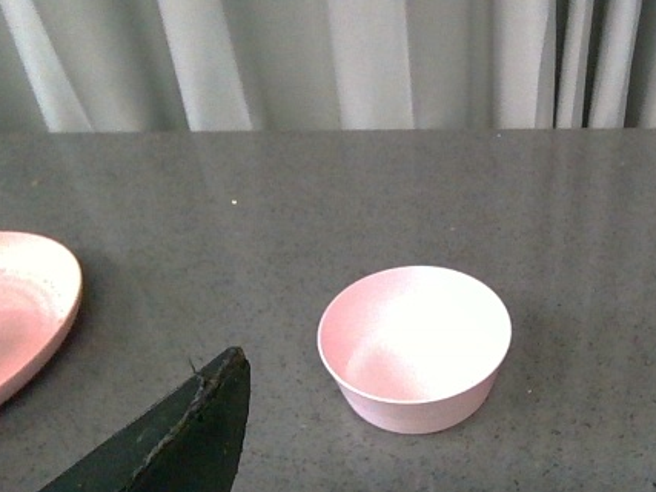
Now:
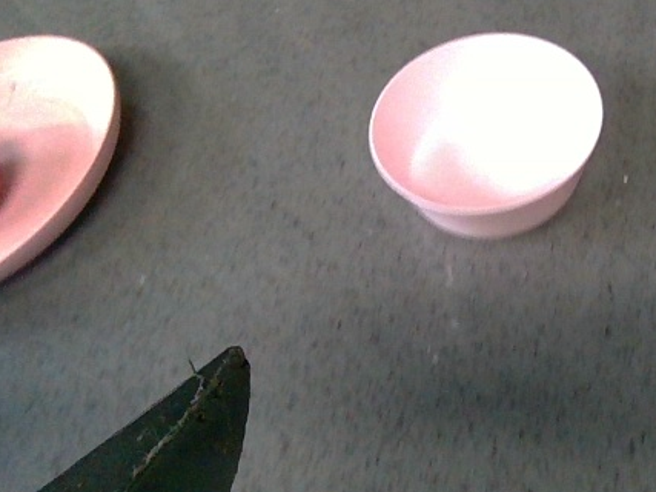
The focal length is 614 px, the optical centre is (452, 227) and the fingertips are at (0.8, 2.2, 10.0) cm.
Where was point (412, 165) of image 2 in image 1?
[352, 363]
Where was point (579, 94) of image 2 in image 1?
[493, 318]
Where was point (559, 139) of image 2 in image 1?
[477, 348]
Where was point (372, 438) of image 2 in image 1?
out of view
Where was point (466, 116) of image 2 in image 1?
[400, 325]
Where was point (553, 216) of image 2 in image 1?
[469, 418]
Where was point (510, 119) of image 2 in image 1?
[437, 330]
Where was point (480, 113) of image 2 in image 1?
[412, 323]
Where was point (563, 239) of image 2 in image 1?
[476, 438]
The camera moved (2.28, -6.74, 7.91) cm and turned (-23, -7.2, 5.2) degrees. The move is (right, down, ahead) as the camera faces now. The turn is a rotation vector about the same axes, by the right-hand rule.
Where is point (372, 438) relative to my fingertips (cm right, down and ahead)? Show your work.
In image 1: out of view, so can't triangulate
Depth ≈ 26.8 cm
Right of the camera = (x - centre x) · depth / focal length = (372 - 452) · 26.8 / 614 = -3.5 cm
Down from the camera = (y - centre y) · depth / focal length = (438 - 227) · 26.8 / 614 = 9.2 cm
Offset = (right, down, depth) - fingertips = (-3.5, 9.2, 26.8) - (0.8, 2.2, 10.0) = (-4.3, 7.0, 16.8) cm
Between the fingers? no
